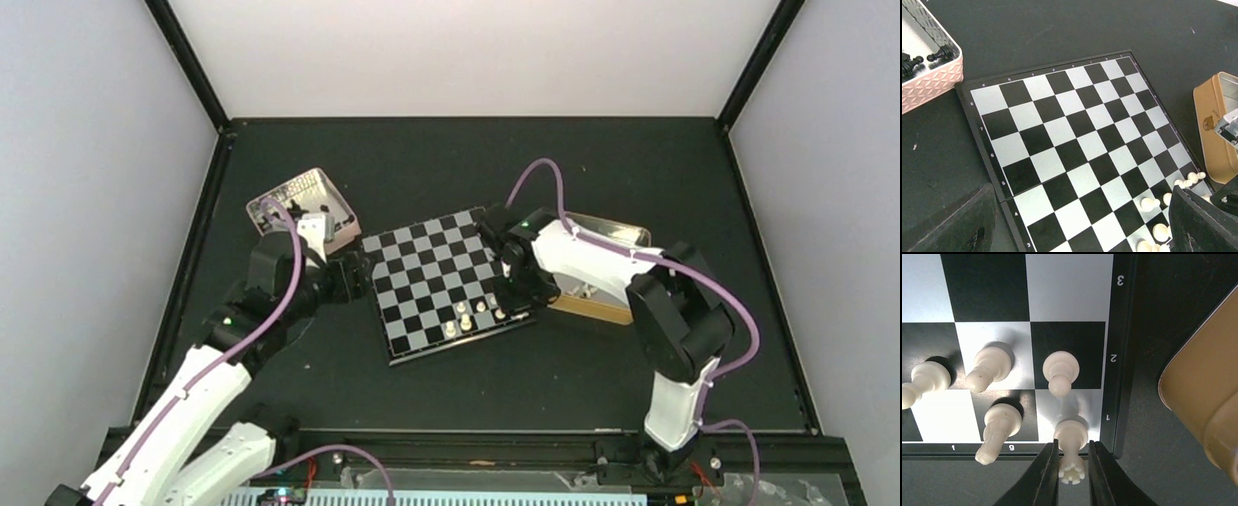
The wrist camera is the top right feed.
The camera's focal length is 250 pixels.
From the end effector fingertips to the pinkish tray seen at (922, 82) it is 22.4cm.
